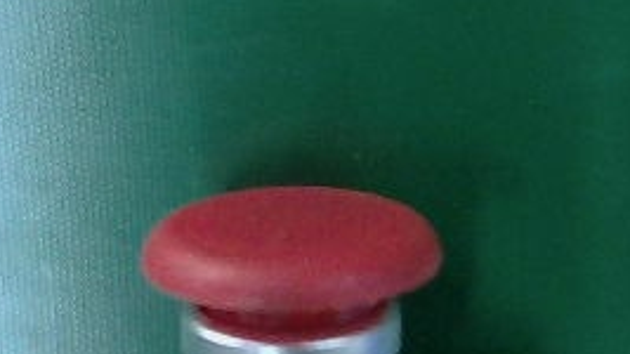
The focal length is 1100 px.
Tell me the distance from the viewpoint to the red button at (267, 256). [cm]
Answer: 14.2 cm.
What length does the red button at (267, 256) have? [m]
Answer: It's about 0.040 m long.
